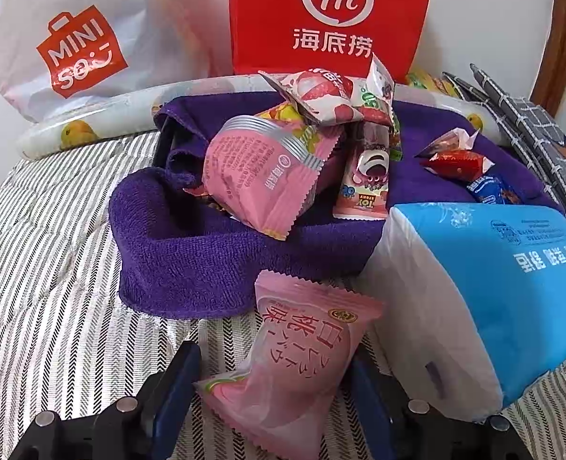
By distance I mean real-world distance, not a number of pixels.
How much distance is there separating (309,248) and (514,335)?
86mm

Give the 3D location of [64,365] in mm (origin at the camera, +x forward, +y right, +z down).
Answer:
(101, -106, 61)

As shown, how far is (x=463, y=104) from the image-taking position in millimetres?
330

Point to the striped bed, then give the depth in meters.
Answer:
(28, 311), 0.119 meters

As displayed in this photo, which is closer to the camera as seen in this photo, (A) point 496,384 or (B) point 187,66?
(A) point 496,384

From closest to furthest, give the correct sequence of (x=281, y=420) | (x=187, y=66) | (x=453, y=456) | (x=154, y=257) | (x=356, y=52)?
(x=453, y=456), (x=281, y=420), (x=154, y=257), (x=187, y=66), (x=356, y=52)

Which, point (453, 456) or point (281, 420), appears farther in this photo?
point (281, 420)

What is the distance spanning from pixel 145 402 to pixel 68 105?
0.33 m

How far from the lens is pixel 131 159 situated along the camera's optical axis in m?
0.24

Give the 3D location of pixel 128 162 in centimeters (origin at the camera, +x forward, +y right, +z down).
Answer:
(23.4, -13.7, -6.5)

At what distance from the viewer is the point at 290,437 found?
85mm

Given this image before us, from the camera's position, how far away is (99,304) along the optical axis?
130 mm

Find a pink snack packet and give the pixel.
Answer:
[296, 369]

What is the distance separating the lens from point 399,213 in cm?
10.9

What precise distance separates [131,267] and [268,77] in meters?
0.12

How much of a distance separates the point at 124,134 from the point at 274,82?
206mm

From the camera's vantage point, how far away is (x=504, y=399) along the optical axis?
0.177ft

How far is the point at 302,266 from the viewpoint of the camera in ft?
0.41

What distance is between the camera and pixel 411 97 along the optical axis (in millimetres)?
306
